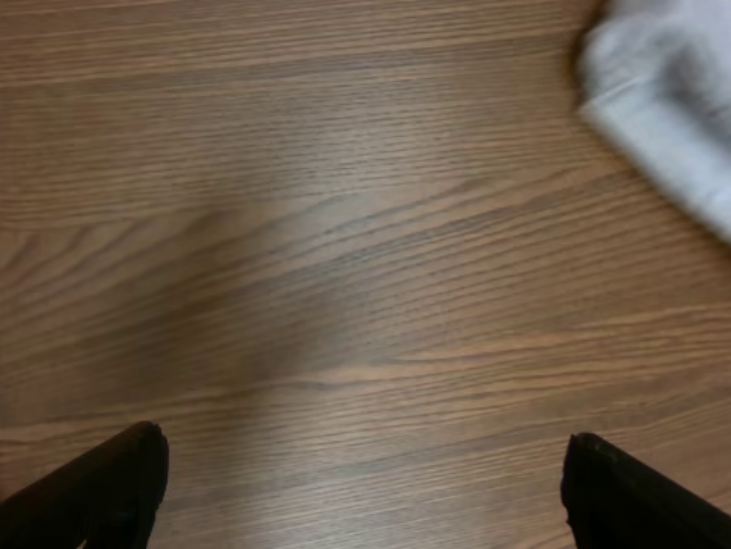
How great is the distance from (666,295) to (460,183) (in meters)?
0.193

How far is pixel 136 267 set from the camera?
327 millimetres

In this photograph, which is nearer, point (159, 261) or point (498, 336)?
point (159, 261)

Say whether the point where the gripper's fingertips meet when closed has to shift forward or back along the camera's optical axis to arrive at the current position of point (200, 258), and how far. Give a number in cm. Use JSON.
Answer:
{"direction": "forward", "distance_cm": 23.8}

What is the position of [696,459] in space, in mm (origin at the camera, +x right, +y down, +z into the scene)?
(278, 155, 408)

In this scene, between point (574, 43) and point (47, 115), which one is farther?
point (574, 43)

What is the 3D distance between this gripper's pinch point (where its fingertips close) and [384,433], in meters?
0.282

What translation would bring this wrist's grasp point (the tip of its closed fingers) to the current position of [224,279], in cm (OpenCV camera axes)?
(-9.5, -3.0, 24.2)

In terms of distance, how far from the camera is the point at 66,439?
32.9 cm

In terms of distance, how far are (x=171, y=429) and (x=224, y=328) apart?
0.079 meters

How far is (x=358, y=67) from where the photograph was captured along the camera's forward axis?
339 millimetres

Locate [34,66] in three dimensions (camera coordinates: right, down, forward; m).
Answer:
(-0.207, -0.130, 0.308)

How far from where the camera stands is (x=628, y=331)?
0.388 meters

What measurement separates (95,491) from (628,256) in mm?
398

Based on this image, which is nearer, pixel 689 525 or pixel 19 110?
pixel 689 525

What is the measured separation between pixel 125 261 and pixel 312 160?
14.1 cm

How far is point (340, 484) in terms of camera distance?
1.188 ft

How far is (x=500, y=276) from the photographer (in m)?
0.367

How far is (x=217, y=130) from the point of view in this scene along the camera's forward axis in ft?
1.076

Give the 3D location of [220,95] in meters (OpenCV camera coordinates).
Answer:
(-0.096, -0.118, 0.327)

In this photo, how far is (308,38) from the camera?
1.089 feet

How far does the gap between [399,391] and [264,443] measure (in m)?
0.103

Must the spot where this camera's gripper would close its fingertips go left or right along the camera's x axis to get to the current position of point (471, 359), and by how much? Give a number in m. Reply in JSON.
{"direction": "right", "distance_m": 0.079}

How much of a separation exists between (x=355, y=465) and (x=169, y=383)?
0.475 feet

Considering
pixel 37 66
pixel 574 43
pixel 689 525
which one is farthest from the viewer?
pixel 574 43

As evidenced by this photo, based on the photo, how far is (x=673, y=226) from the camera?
38.6cm

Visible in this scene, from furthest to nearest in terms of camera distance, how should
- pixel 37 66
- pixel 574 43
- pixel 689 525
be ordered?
pixel 574 43 > pixel 37 66 > pixel 689 525
